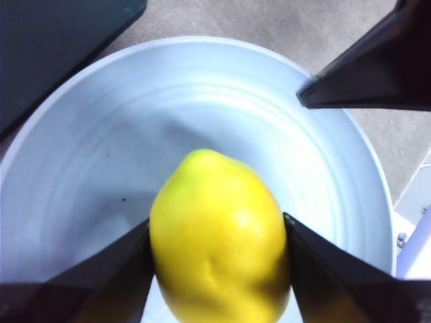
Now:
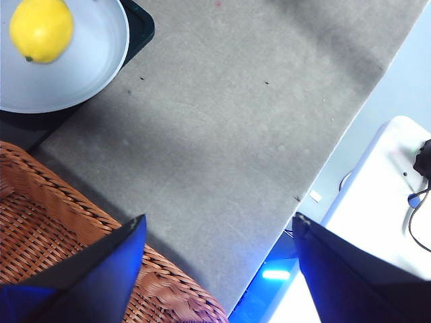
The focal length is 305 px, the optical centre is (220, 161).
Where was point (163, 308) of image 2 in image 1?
on the gripper
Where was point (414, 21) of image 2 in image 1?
out of view
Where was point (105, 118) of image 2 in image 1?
hidden
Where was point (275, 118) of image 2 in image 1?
hidden
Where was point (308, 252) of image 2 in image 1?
on the gripper
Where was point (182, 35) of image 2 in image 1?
[191, 13]
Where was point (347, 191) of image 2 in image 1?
[415, 261]
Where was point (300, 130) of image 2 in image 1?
hidden
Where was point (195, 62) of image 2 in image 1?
hidden
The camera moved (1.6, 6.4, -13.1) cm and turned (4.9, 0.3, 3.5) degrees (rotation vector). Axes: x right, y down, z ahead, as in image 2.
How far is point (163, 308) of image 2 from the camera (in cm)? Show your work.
In image 1: it moves with the camera, so can't triangulate
Depth ≈ 8.2 cm
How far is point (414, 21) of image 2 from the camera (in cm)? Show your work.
In image 1: out of view, so can't triangulate
Depth ≈ 50.3 cm
